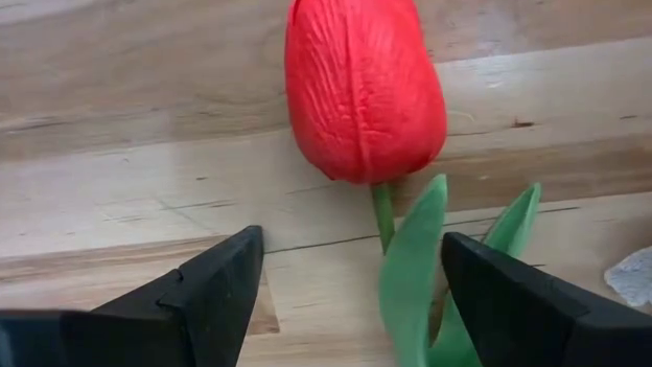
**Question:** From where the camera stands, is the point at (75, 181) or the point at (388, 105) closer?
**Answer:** The point at (388, 105).

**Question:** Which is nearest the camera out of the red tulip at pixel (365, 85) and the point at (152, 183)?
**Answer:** The red tulip at pixel (365, 85).

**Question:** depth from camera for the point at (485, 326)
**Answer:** 8.4 centimeters.

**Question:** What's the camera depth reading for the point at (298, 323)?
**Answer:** 11.6 centimeters.

